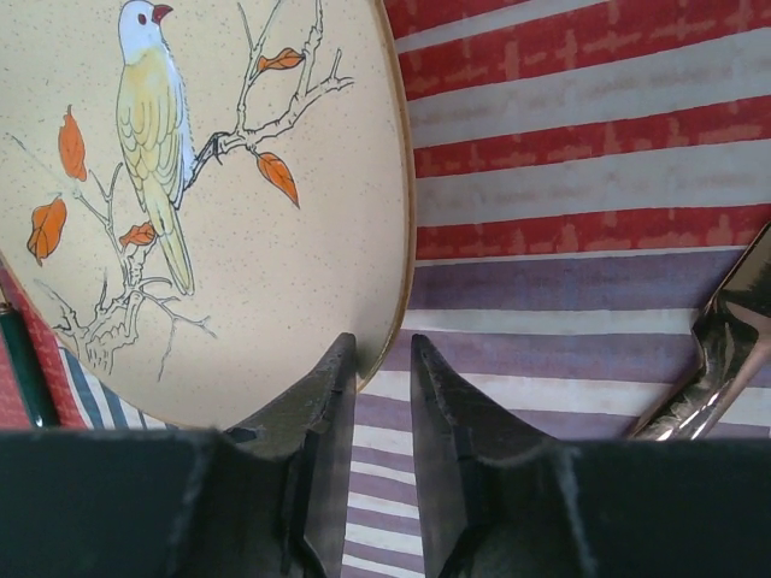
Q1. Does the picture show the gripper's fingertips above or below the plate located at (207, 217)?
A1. below

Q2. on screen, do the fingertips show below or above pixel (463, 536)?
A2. above

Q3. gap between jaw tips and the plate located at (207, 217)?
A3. 0.081 metres

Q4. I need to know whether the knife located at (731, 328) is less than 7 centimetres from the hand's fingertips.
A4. nope

